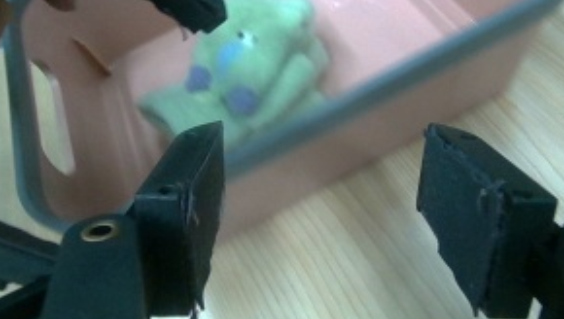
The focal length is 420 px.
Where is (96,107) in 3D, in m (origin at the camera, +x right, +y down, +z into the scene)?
(-0.128, -0.036, 0.288)

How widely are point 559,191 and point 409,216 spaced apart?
76 mm

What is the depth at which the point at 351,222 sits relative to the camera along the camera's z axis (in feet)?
0.759

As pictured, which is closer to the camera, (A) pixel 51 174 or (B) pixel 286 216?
(A) pixel 51 174

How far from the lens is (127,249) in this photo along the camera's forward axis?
0.064 m

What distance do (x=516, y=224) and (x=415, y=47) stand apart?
0.723ft

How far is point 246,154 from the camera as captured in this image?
163 mm

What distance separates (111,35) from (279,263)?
204 mm

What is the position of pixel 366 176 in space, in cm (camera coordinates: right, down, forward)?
(4.8, 0.9, 24.1)

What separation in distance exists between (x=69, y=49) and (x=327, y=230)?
0.208 metres

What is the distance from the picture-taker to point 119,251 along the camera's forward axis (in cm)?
6.4

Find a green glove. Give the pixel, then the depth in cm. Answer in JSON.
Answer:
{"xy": [253, 69], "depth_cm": 22.8}

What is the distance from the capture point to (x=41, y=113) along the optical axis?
311 millimetres

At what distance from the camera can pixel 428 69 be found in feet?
0.548

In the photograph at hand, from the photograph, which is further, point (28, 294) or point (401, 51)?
point (401, 51)

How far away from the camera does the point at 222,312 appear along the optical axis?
0.739ft

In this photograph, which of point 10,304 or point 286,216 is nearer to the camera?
point 10,304

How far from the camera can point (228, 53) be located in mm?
235
